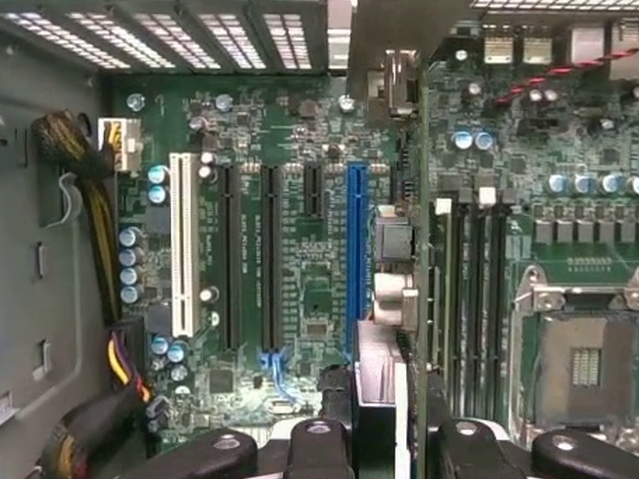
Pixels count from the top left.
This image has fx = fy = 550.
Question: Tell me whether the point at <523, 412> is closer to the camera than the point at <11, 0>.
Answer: nope

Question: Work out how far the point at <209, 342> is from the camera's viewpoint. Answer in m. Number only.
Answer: 0.275

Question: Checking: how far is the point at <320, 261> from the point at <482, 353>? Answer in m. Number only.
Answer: 0.093

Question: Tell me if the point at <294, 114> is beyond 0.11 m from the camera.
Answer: yep

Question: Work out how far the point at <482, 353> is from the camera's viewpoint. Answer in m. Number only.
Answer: 0.271

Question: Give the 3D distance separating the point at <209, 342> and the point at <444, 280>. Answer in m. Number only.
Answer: 0.119

